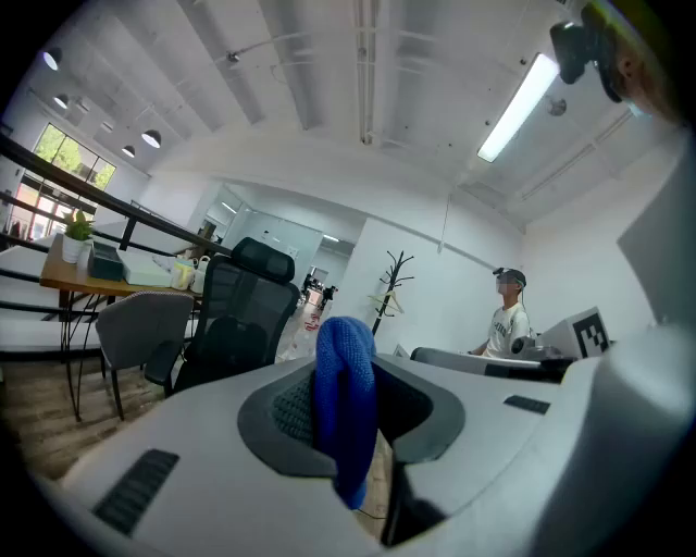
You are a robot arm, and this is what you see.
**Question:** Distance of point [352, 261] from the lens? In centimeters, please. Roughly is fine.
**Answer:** 202 cm

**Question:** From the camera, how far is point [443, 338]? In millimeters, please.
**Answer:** 1797 mm

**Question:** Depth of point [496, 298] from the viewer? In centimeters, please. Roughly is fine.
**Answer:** 180 cm

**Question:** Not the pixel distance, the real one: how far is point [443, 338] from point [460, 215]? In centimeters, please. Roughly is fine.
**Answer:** 168 cm

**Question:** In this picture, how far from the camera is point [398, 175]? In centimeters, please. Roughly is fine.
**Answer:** 211 cm

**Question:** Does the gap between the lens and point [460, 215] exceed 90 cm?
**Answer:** yes

